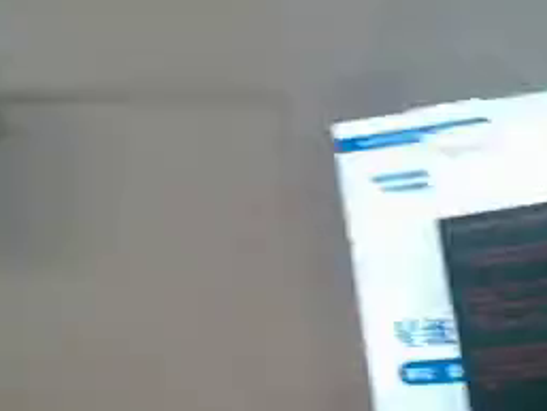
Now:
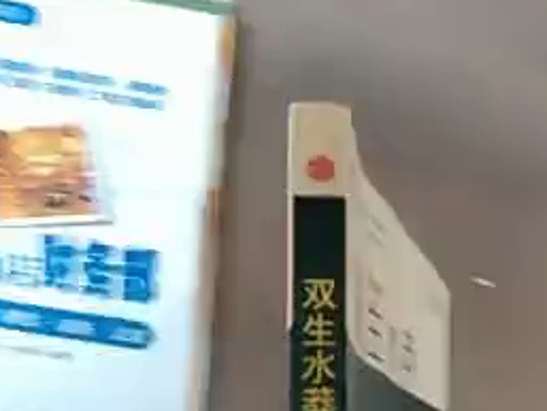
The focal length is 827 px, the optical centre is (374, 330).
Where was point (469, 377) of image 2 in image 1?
out of view
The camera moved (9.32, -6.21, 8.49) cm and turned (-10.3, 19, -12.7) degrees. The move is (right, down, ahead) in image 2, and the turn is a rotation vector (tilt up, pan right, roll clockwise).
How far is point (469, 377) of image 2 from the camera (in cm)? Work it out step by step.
In image 1: out of view, so can't triangulate
Depth: about 47.1 cm
